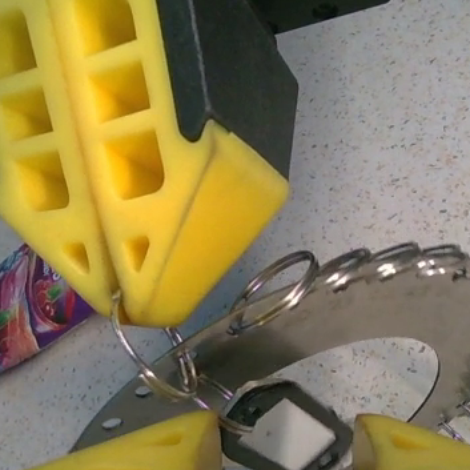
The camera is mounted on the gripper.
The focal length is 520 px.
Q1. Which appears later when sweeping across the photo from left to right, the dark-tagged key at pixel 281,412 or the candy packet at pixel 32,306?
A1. The dark-tagged key.

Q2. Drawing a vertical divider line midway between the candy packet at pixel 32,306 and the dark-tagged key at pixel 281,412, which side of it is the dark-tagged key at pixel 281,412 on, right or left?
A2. Right.

